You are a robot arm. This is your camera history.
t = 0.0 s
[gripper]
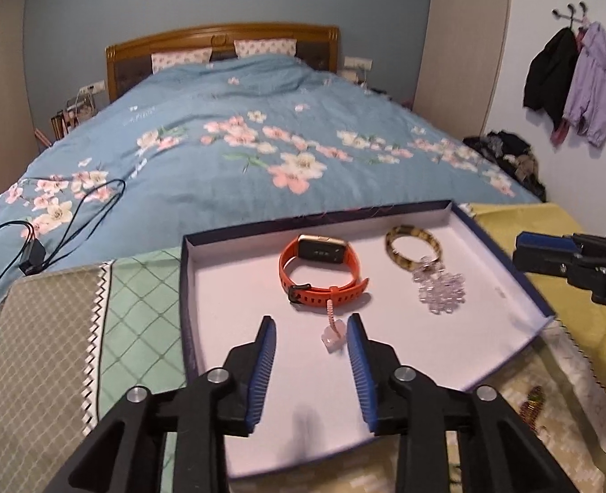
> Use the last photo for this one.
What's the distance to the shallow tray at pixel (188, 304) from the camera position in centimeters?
approximately 18 centimetres
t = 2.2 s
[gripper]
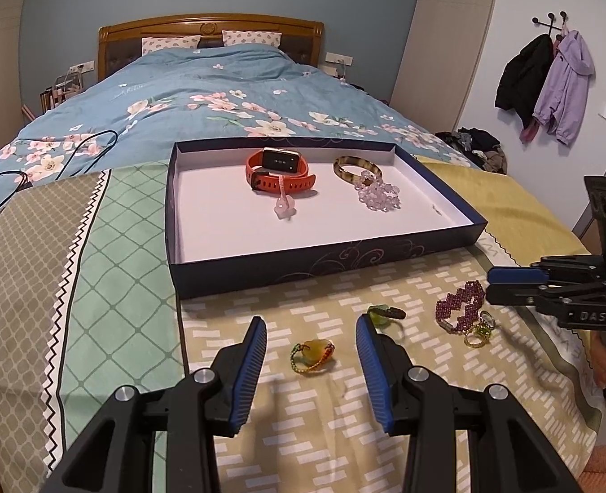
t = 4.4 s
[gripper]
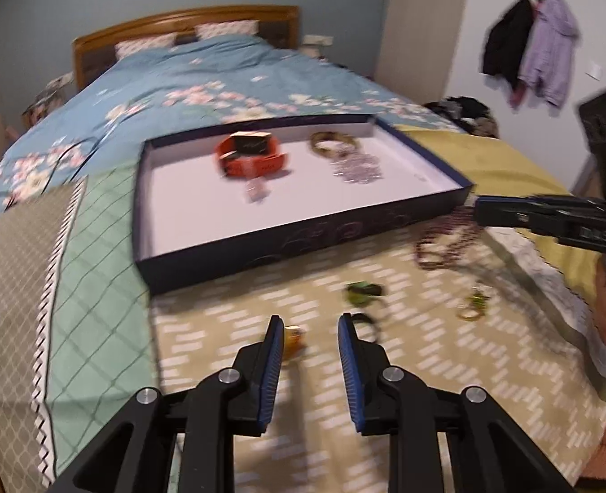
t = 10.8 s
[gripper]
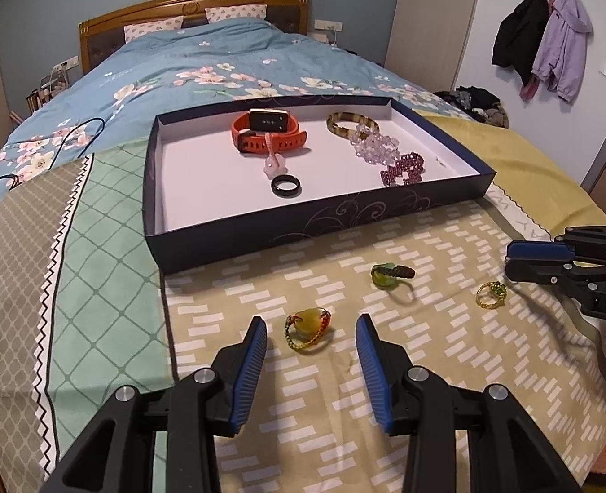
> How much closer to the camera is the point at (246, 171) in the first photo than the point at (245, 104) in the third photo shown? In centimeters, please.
15 centimetres
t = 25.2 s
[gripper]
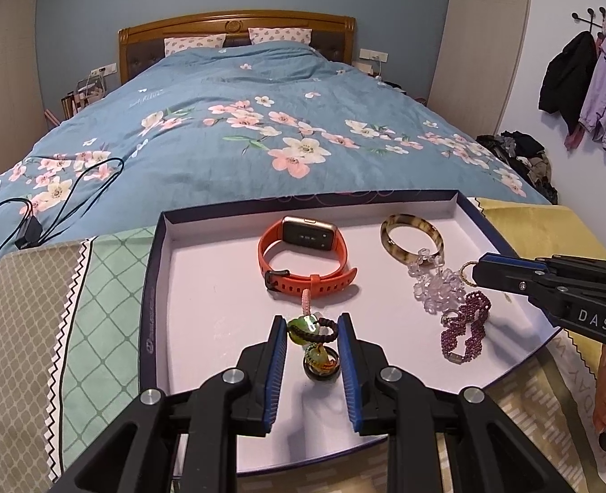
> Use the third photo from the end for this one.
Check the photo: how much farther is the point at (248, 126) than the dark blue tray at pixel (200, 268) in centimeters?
approximately 13 centimetres
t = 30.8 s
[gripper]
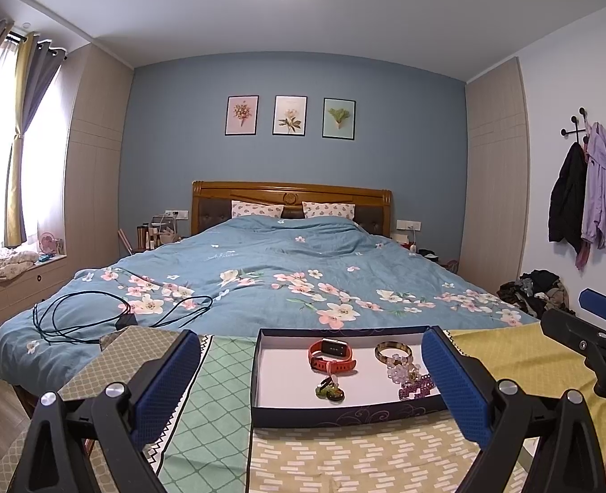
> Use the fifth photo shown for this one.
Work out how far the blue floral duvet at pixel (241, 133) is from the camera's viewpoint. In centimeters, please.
approximately 49 centimetres
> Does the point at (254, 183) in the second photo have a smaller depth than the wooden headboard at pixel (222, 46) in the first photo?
yes
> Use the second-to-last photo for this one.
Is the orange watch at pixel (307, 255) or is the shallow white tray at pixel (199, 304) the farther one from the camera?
the orange watch
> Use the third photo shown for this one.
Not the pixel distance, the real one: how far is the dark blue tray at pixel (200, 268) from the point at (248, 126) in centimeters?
approximately 20 centimetres
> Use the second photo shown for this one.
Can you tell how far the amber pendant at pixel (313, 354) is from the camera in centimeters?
approximately 14 centimetres
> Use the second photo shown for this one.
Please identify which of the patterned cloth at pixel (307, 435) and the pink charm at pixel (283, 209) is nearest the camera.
the patterned cloth
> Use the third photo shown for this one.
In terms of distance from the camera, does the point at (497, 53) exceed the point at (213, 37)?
no
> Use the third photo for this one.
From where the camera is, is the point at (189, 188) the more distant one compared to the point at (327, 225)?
yes
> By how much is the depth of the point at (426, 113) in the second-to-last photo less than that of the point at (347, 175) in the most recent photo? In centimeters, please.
148 centimetres
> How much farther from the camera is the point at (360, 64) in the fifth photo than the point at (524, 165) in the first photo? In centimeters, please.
69 centimetres
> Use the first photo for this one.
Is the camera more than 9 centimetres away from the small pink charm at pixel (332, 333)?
yes
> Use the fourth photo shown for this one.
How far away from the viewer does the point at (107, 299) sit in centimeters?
approximately 13 centimetres
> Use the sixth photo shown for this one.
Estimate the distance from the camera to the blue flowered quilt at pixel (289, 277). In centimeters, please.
approximately 95 centimetres
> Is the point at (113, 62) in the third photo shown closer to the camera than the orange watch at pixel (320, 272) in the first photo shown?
no
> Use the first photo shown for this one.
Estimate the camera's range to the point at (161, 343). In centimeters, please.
approximately 17 centimetres
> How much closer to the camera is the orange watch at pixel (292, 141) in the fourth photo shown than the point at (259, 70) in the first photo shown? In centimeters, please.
121 centimetres
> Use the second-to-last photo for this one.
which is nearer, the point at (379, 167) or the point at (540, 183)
the point at (379, 167)
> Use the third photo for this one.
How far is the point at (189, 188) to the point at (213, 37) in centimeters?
approximately 191 centimetres
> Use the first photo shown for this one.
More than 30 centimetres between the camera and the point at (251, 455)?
no
